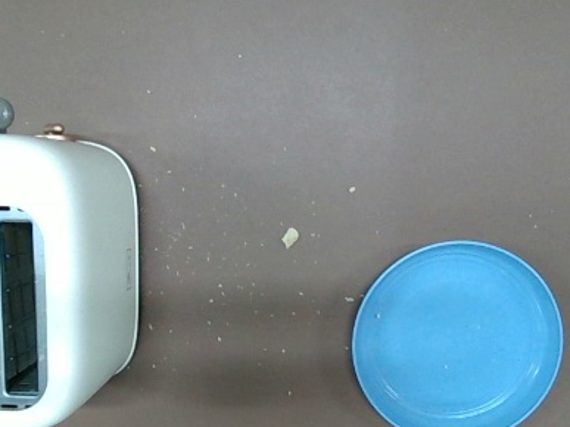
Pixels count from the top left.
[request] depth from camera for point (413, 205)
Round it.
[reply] 55 cm.
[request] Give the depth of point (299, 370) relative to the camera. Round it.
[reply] 56 cm.
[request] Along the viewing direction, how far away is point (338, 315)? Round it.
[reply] 56 cm.
